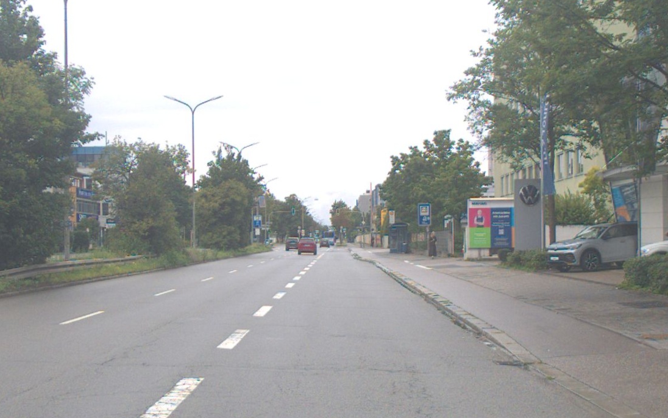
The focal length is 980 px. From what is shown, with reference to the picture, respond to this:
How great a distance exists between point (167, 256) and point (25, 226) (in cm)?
2108

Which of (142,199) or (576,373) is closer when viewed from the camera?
(576,373)

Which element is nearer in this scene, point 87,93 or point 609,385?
point 609,385

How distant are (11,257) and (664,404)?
21692 mm

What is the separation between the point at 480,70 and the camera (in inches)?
1651

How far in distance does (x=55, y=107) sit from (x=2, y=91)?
3792 millimetres

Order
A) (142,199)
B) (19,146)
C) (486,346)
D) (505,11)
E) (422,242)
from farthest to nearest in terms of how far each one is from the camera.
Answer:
1. (422,242)
2. (142,199)
3. (19,146)
4. (505,11)
5. (486,346)

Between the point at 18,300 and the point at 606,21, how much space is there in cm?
1512

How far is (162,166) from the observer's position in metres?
46.1

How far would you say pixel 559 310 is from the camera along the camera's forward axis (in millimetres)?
20174

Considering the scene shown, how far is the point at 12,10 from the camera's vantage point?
2734 centimetres

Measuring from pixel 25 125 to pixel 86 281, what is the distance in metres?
6.51

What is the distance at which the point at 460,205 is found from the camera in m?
65.0

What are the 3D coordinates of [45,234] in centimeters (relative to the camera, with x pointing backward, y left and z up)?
(-2821, 834, -69)

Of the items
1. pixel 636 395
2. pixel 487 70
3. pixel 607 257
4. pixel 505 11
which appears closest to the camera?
pixel 636 395

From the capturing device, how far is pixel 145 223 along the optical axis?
44713mm

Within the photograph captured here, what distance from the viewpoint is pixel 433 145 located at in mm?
76116

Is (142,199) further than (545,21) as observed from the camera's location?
Yes

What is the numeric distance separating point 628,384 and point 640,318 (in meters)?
7.52

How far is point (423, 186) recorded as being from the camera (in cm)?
6847

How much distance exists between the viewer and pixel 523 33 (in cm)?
2464

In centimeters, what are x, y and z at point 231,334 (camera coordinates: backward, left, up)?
(-1601, 167, -195)

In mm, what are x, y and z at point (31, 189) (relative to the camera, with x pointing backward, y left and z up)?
(-27055, 8367, 521)
